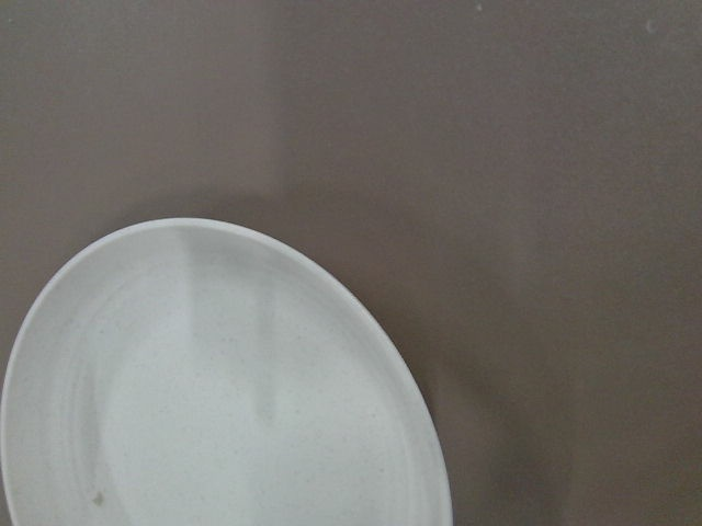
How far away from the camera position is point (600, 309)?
0.165 meters

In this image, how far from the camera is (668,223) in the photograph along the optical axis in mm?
157

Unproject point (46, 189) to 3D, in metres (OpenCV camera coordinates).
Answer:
(-0.149, -0.035, 0.247)

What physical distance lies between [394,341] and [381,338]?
0.80 inches

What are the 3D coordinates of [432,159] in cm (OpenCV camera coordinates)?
(2.9, -3.6, 18.1)

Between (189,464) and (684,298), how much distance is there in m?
0.199

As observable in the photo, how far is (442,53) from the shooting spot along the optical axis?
178 mm

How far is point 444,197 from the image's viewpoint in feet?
0.592

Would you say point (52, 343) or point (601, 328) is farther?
point (52, 343)

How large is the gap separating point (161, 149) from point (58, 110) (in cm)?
6.4

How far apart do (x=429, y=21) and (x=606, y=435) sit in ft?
0.504

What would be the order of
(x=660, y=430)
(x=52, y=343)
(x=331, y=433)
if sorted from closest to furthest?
1. (x=660, y=430)
2. (x=331, y=433)
3. (x=52, y=343)

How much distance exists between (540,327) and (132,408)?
0.176 m

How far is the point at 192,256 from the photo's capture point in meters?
0.200

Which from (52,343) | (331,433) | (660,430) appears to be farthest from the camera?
(52,343)

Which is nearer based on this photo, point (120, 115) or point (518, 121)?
point (518, 121)

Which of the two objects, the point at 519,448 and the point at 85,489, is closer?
the point at 519,448

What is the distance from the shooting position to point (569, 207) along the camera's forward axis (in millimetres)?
167

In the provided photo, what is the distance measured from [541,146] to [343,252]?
0.079 m

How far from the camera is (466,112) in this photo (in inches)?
6.94

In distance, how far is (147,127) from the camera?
0.735 feet

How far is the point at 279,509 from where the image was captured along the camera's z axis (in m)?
0.204

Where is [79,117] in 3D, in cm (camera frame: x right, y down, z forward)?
(-12.8, -6.7, 23.7)
